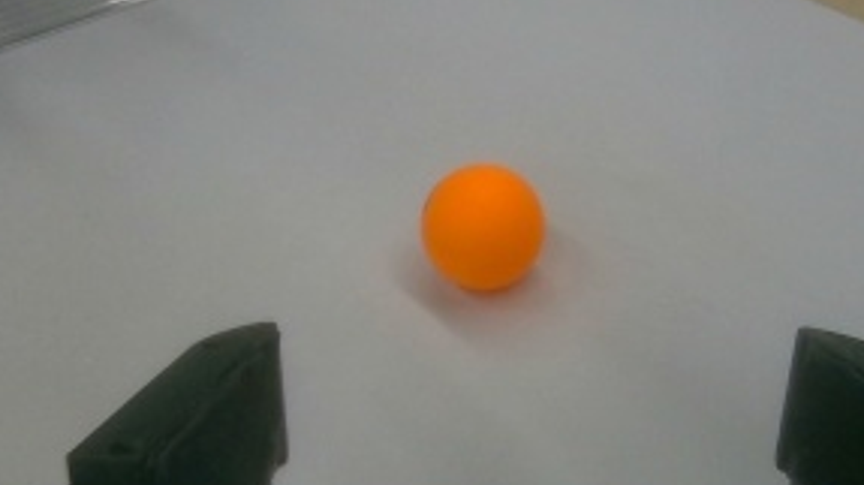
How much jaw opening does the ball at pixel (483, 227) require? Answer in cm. 4.0 centimeters
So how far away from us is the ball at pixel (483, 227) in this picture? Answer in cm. 20.1 centimeters
